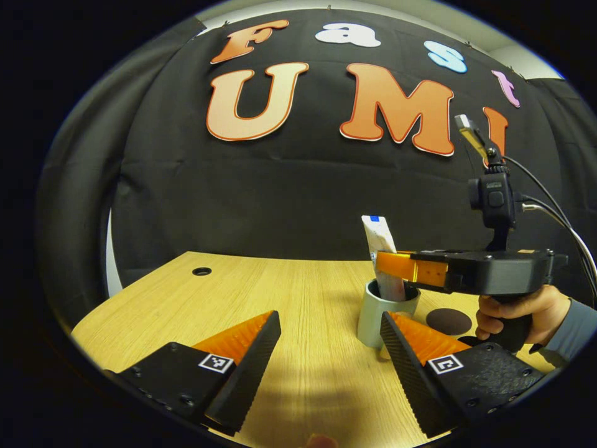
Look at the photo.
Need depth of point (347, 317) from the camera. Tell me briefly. Along the camera's viewing axis, point (347, 317) is 32.4 cm out.
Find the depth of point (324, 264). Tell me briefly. The estimated depth of point (324, 264) from the camera is 58.6 cm.
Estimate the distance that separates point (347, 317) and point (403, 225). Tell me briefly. Going straight from point (347, 317) to point (403, 225) covers 39.6 cm.
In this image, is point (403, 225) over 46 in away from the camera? nope
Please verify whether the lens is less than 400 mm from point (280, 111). nope
